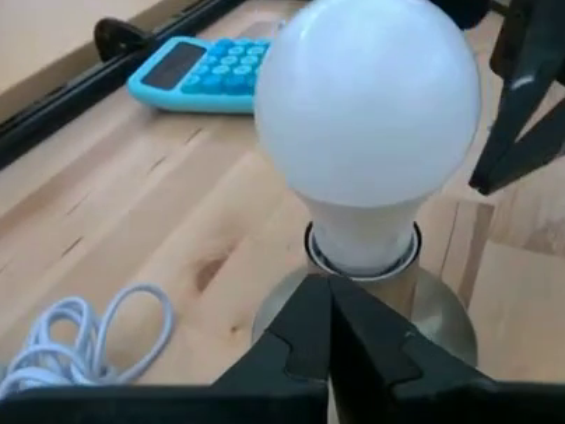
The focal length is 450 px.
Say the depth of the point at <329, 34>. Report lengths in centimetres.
10.2 cm
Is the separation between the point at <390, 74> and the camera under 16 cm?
yes
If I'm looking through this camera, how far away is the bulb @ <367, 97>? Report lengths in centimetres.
10.0 cm
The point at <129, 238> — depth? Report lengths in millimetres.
283 mm
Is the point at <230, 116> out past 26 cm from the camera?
yes
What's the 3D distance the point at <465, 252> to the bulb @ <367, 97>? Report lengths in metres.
0.168 m
